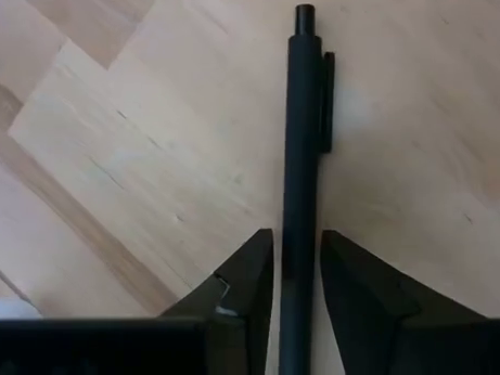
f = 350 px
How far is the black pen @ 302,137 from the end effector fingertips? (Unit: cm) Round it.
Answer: 3 cm.
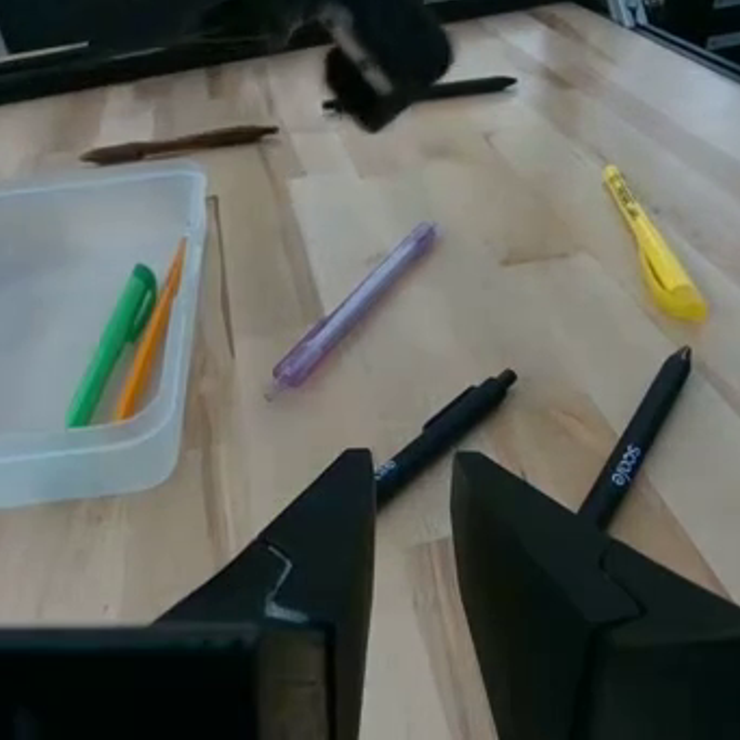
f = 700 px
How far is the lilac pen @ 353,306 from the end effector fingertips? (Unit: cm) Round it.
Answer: 22 cm.
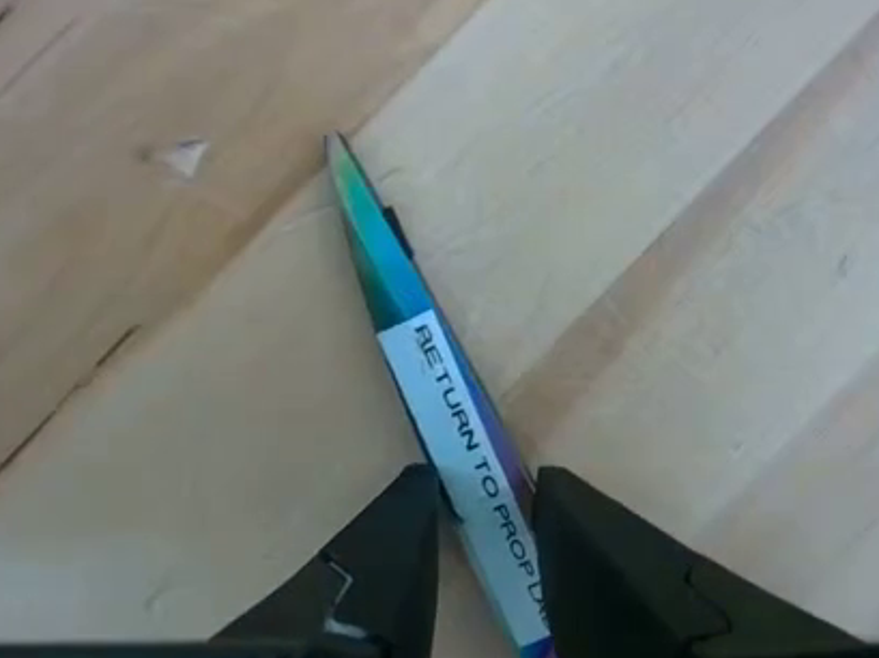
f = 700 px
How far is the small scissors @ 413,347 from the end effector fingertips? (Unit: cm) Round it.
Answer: 3 cm.
